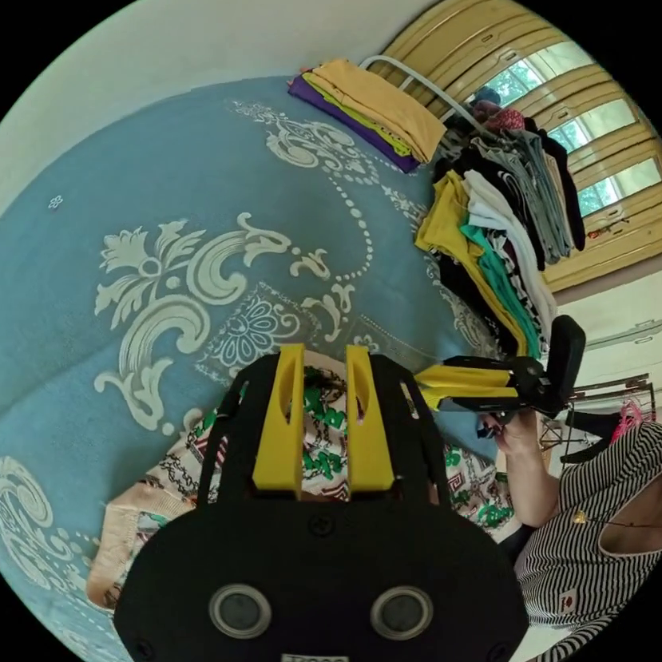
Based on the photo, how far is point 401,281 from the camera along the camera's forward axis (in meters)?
0.343

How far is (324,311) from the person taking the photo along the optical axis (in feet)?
0.872

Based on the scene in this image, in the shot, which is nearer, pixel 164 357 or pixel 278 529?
pixel 278 529

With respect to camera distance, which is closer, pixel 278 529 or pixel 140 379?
pixel 278 529

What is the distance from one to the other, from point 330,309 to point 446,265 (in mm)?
274

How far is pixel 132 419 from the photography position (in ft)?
0.464

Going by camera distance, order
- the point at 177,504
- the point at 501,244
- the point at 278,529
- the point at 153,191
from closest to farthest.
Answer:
the point at 278,529, the point at 177,504, the point at 153,191, the point at 501,244

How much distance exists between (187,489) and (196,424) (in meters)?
0.063

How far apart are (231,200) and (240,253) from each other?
86 millimetres

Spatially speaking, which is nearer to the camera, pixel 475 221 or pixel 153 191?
pixel 153 191

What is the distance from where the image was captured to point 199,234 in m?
0.215

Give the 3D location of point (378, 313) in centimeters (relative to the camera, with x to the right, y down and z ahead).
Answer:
(6.6, -2.5, 30.4)

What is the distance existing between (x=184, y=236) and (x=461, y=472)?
0.516 metres

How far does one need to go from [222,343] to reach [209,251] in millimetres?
104

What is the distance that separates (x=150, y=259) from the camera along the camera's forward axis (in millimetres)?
183

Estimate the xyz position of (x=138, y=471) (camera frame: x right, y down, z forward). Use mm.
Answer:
(-178, 124, 129)

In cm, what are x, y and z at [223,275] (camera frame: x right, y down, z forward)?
(-11.3, -6.2, 21.9)

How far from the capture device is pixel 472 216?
319 millimetres

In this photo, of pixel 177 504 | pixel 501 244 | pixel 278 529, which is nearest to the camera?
pixel 278 529

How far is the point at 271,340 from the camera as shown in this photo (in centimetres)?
22.6

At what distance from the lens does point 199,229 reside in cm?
21.6

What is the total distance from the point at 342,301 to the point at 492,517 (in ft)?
1.782

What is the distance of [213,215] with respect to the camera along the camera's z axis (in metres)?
0.229
